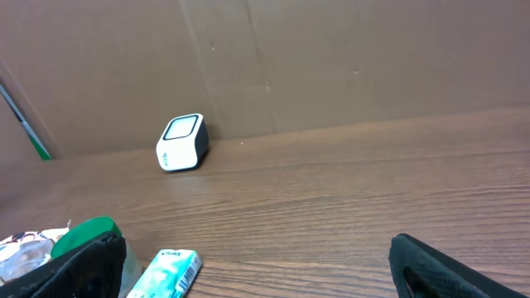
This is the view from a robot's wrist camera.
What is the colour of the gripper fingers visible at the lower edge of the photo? Black
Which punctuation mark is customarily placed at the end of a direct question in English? A question mark
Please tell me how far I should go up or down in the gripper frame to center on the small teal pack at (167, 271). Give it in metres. 0.182m down
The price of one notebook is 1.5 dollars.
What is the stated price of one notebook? 1.5 dollars
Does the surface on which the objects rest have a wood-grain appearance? Yes
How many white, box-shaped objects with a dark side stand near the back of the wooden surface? One
